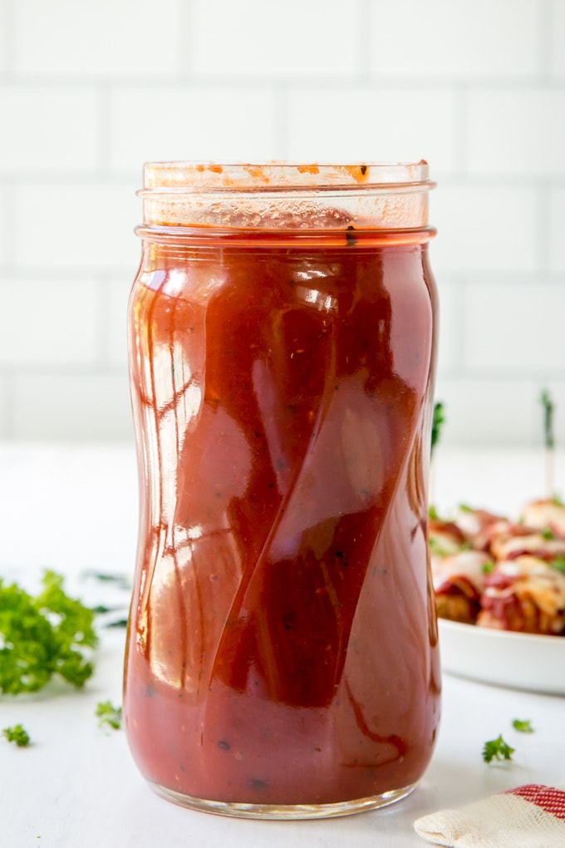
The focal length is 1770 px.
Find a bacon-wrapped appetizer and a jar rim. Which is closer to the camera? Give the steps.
Bacon-wrapped appetizer: at (459, 584), depth ~ 61.4 cm
Jar rim: at (287, 196), depth ~ 45.5 cm
Compare the depths: 45.5 < 61.4
Closer: jar rim
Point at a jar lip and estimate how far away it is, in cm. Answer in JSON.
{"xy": [283, 177], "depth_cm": 46.1}
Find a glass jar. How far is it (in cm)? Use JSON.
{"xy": [281, 488], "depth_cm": 46.0}
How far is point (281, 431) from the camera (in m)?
0.458
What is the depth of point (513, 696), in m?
0.573
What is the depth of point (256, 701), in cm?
46.3
